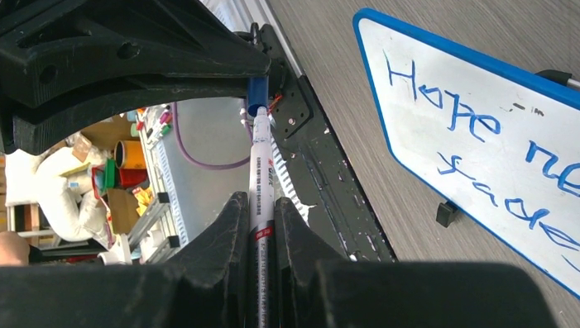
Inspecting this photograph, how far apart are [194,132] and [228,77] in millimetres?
646

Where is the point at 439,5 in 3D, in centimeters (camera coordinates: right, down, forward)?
(16.5, -17.6, 40.0)

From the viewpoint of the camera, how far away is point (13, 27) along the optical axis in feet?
0.365

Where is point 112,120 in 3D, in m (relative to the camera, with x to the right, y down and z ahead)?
(-1.424, -0.353, 2.791)

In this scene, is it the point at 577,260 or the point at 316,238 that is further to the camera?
the point at 577,260

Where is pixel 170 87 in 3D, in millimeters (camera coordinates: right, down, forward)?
(-58, -37, 172)

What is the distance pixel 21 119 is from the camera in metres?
0.128

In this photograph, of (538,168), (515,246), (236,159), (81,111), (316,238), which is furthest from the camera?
(236,159)

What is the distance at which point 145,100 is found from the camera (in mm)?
170

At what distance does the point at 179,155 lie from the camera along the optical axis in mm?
850

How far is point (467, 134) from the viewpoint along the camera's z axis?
257 mm

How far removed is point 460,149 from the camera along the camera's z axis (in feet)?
0.917

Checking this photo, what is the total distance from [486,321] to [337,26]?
1.699 ft

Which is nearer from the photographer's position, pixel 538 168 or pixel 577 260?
pixel 538 168

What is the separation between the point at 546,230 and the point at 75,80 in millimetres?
306

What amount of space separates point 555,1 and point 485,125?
19.0 centimetres

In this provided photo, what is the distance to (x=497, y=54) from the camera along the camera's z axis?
0.359m

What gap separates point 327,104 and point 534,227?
307 mm

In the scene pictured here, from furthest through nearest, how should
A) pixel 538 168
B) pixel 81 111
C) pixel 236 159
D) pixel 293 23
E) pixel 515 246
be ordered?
pixel 236 159 > pixel 293 23 > pixel 515 246 > pixel 538 168 > pixel 81 111

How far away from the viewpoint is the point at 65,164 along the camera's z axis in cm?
282.6

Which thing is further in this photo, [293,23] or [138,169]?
[138,169]

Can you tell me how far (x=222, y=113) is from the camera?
2.336ft

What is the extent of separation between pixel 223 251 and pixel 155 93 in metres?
0.111
